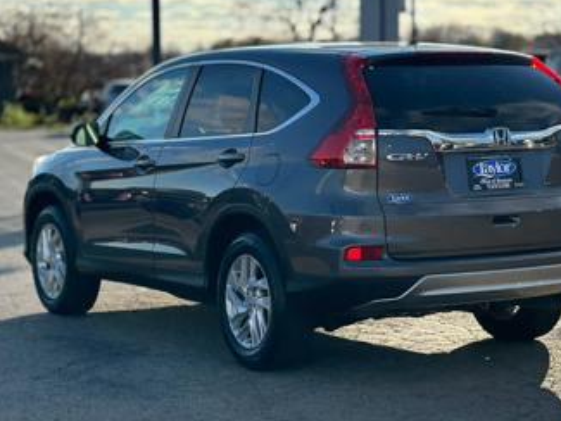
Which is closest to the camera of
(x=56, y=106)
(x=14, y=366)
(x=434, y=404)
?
(x=434, y=404)

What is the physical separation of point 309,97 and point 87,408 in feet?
6.39

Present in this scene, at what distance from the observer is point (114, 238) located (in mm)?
9203

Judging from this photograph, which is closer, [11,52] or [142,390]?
[142,390]

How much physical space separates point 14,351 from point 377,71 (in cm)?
289

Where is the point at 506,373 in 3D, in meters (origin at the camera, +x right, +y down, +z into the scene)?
(1.19, 0.86, 7.64)

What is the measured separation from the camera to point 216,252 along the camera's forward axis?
8202 mm

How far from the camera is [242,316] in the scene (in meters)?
7.91

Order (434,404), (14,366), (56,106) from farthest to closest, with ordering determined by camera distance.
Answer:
1. (56,106)
2. (14,366)
3. (434,404)

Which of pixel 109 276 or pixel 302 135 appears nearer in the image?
pixel 302 135

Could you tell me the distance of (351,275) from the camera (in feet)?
23.4

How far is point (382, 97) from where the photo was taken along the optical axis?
24.0 ft

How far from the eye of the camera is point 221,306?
8.04m

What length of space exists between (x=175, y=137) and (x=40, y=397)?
6.51 ft

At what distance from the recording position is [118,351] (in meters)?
8.60

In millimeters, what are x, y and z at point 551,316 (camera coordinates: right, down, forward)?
(1562, 612, 8327)

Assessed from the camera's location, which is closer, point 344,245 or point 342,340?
point 344,245

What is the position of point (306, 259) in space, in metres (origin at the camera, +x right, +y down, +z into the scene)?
(0.13, 0.25, 7.31)

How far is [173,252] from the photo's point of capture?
855 cm

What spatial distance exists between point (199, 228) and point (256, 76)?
0.92 metres

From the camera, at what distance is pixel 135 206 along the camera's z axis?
895cm

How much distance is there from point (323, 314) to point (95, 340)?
6.94ft

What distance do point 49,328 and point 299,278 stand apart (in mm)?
2711
